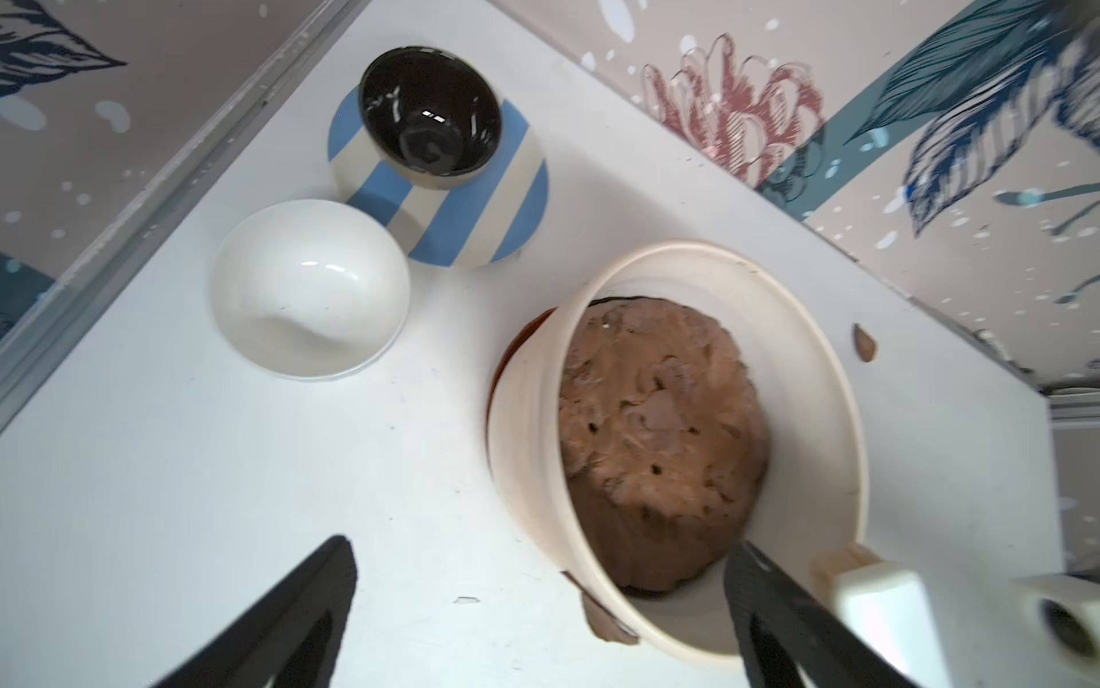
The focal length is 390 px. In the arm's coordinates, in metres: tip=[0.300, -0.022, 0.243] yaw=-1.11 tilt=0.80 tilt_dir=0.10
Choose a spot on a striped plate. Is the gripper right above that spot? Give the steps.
Striped plate: at (467, 225)
Going straight down, the gripper lands at: (444, 483)
Gap right in the image ≈ 0.009 m
Gap up in the image ≈ 0.213 m
Image right, in the arm's axes = (cos(yaw), sin(yaw)) = (cos(-1.11), sin(-1.11)) = (0.445, -0.896)
Image up, in the arm's axes = (-sin(yaw), cos(yaw)) = (0.896, 0.445)
Move = gap right × image right + gap up × image up = 0.009 × (0.445, -0.896) + 0.213 × (0.896, 0.445) = (0.195, 0.087) m
Goal = tip + move = (0.300, -0.022) + (0.195, 0.087) = (0.495, 0.065) m
Distance to move = √(0.195² + 0.087²) = 0.214 m
Lined up (within 0.02 m)? 0.214 ≥ 0.02, so no
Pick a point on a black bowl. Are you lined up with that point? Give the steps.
Black bowl: at (429, 108)
Going straight down, the gripper lands at: (444, 483)
Gap right in the image ≈ -0.033 m
Gap up in the image ≈ 0.299 m
Image right, in the arm's axes = (cos(yaw), sin(yaw)) = (cos(-1.11), sin(-1.11)) = (0.445, -0.896)
Image up, in the arm's axes = (-sin(yaw), cos(yaw)) = (0.896, 0.445)
Move = gap right × image right + gap up × image up = -0.033 × (0.445, -0.896) + 0.299 × (0.896, 0.445) = (0.253, 0.163) m
Goal = tip + move = (0.300, -0.022) + (0.253, 0.163) = (0.553, 0.141) m
Distance to move = √(0.253² + 0.163²) = 0.301 m
Lined up (within 0.02 m)? 0.301 ≥ 0.02, so no
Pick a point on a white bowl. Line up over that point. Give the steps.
White bowl: at (311, 268)
Going straight down, the gripper lands at: (444, 483)
Gap right in the image ≈ -0.110 m
Gap up in the image ≈ 0.150 m
Image right, in the arm's axes = (cos(yaw), sin(yaw)) = (cos(-1.11), sin(-1.11)) = (0.445, -0.896)
Image up, in the arm's axes = (-sin(yaw), cos(yaw)) = (0.896, 0.445)
Move = gap right × image right + gap up × image up = -0.110 × (0.445, -0.896) + 0.150 × (0.896, 0.445) = (0.085, 0.165) m
Goal = tip + move = (0.300, -0.022) + (0.085, 0.165) = (0.385, 0.143) m
Distance to move = √(0.085² + 0.165²) = 0.186 m
Lined up to begin with (within 0.02 m)? 0.186 ≥ 0.02, so no
